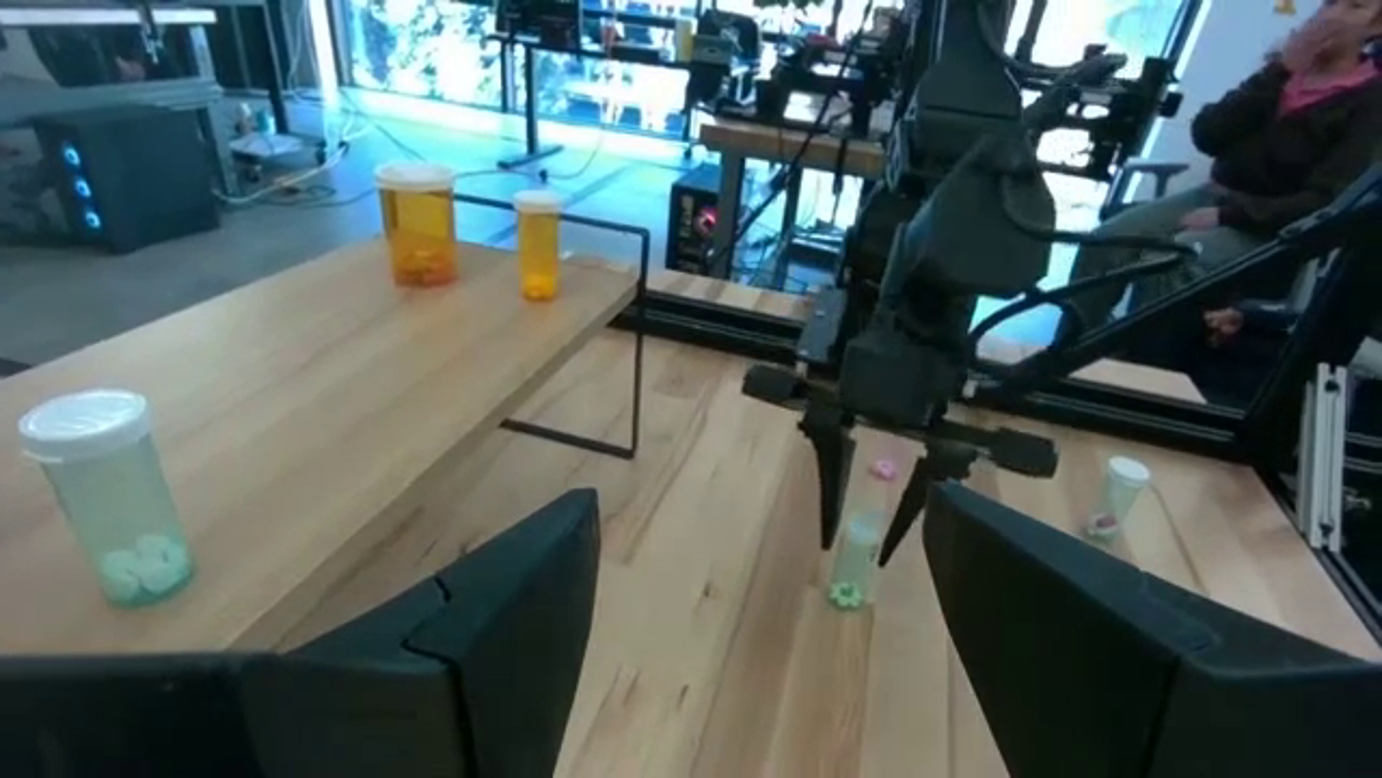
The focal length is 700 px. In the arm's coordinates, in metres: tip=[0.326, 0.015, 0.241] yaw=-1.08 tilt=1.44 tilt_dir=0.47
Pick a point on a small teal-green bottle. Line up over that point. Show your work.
Small teal-green bottle: at (856, 556)
Going straight down, the gripper lands: below the picture
Error right in the picture ≈ 0.117 m
Error up in the picture ≈ 0.256 m
Picture right, in the arm's axes = (cos(yaw), sin(yaw)) = (cos(-1.08), sin(-1.08)) = (0.471, -0.882)
Picture up, in the arm's axes = (-sin(yaw), cos(yaw)) = (0.882, 0.471)
Move = error right × picture right + error up × picture up = 0.117 × (0.471, -0.882) + 0.256 × (0.882, 0.471) = (0.281, 0.017) m
New position = tip + move = (0.326, 0.015) + (0.281, 0.017) = (0.607, 0.032) m
Length of the move = √(0.281² + 0.017²) = 0.282 m
Lined up before the move (within 0.02 m)? 0.282 ≥ 0.02, so no
